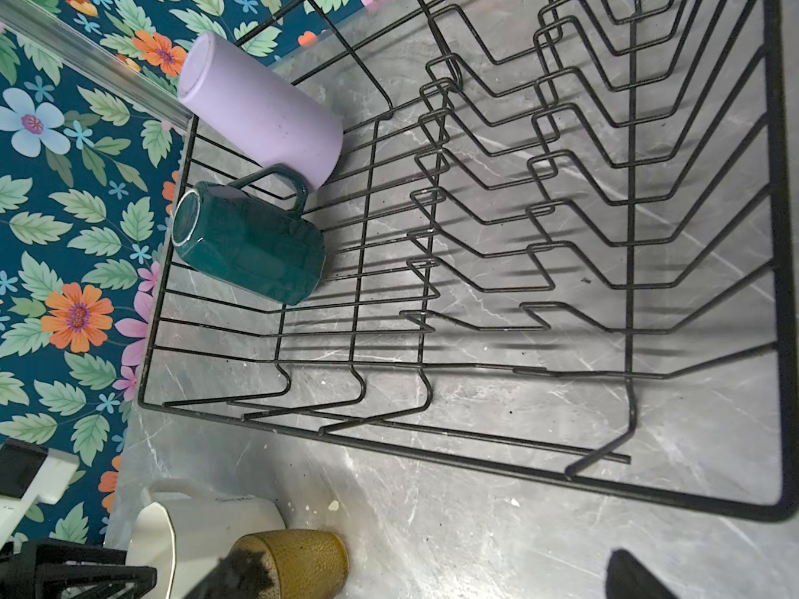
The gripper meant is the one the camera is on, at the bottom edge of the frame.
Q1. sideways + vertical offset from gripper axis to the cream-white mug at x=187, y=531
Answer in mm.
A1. 185 left, 178 down

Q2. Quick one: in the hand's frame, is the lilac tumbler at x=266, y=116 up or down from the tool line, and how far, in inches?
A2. 3.8 up

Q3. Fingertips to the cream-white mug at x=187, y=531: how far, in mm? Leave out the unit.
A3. 300

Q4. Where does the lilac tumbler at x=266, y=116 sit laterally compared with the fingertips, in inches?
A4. 5.4 left

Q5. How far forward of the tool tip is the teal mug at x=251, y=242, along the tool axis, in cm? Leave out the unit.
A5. 27.5

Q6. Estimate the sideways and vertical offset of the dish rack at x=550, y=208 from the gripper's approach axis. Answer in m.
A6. 0.097 right, 0.038 up

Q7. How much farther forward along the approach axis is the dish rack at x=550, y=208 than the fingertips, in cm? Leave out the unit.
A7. 24.3

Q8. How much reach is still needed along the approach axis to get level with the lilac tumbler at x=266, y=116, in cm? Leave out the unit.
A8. 33.8

